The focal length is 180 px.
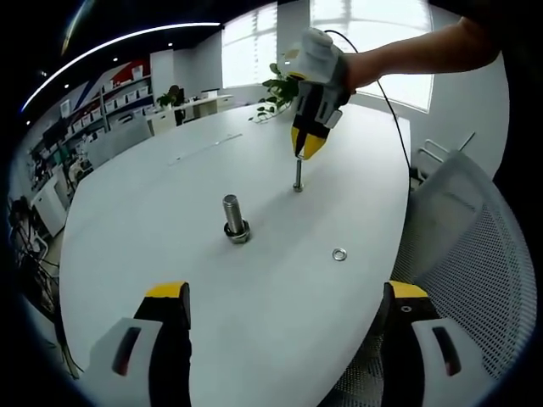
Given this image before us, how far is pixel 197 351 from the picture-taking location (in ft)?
0.399

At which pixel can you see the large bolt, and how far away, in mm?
(235, 219), 216 mm

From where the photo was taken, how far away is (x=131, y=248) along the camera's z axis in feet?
0.711

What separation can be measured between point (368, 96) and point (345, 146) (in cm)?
210.7

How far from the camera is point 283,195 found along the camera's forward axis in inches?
12.56

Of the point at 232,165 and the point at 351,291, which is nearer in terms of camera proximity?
the point at 351,291

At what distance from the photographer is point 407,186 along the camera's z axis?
0.353 meters

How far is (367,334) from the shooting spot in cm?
13.6

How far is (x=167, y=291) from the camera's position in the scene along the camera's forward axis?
85 millimetres

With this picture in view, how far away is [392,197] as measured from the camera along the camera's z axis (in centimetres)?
31.7

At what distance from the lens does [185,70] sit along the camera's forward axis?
322.7 centimetres

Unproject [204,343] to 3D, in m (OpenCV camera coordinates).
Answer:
(-0.075, 0.137, 0.130)

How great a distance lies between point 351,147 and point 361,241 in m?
0.396

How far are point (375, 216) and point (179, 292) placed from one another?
0.292 meters

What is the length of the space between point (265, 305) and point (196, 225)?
0.553 feet

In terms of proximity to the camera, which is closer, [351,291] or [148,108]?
[351,291]

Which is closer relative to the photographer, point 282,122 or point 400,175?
point 400,175

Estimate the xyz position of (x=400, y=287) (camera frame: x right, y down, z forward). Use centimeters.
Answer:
(7.8, 5.1, 8.8)
